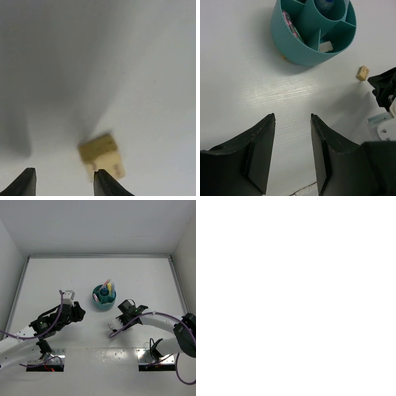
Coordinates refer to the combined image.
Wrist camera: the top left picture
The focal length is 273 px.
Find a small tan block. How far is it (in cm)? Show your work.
Position in the image: (101, 154)
Opposite edges: (86, 167), (119, 153)
Span in pixels = sqrt((119 - 86)^2 + (167 - 153)^2) = 36 px
Actual span ≈ 2.3 cm
Depth = focal length * actual span / span in pixels = 273 * 2.3 / 36 = 17.4 cm
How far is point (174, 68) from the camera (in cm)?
14.2
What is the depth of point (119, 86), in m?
0.141
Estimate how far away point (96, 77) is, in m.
0.133
